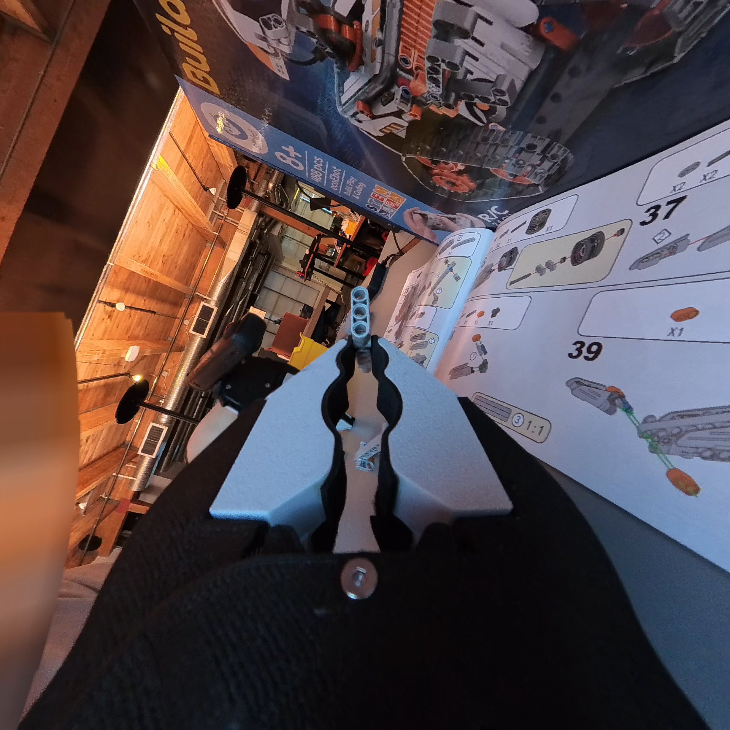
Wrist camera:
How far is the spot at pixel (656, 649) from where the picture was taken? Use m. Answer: around 0.069 m
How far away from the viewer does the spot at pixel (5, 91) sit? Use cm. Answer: around 215.9 cm
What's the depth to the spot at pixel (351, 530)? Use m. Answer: around 0.261 m
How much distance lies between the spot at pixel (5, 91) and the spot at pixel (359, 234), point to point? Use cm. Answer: around 291.0 cm
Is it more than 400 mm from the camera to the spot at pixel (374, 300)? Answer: yes
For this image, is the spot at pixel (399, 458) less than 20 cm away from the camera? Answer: yes
